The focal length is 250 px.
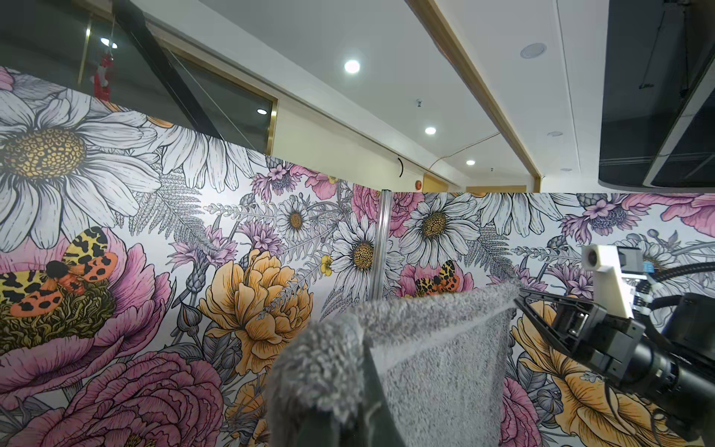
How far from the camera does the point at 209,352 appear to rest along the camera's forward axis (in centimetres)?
59.6

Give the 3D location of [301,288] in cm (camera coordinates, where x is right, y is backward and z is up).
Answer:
(-14.6, -77.6, -21.2)

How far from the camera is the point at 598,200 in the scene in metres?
0.611

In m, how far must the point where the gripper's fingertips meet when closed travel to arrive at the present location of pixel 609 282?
0.389

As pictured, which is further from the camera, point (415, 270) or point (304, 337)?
point (415, 270)

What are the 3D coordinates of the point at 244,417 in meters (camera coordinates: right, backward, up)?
(-0.273, -0.659, -0.496)

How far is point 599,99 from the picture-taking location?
2.059 metres

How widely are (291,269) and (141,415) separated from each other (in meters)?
0.414

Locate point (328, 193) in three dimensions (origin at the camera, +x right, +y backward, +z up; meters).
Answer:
(-0.068, -0.838, 0.070)

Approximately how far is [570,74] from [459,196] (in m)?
1.829

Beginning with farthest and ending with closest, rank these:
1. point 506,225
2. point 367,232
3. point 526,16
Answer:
1. point 526,16
2. point 367,232
3. point 506,225

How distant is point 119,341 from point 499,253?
931 millimetres

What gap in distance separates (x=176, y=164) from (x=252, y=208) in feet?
0.620

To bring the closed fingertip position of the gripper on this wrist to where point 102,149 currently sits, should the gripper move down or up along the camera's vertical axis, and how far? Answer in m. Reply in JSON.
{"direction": "up", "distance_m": 0.162}

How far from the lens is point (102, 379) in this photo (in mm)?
465

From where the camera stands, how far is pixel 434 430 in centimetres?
18.4

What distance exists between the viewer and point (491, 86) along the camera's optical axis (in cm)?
208.0

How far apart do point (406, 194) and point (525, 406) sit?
0.673 metres

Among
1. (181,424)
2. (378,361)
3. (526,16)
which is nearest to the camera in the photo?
(378,361)

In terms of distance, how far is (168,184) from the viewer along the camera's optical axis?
20.77 inches

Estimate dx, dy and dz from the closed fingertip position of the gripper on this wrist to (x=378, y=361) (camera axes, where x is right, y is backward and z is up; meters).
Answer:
(0.016, -0.034, -0.019)

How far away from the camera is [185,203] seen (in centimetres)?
55.1

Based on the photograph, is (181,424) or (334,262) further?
(334,262)

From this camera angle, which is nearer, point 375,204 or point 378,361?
point 378,361

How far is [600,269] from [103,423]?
2.756ft

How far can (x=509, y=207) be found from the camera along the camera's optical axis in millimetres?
739

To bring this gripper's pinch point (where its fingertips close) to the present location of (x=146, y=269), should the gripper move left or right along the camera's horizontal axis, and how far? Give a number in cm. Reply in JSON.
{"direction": "left", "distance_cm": 40.6}
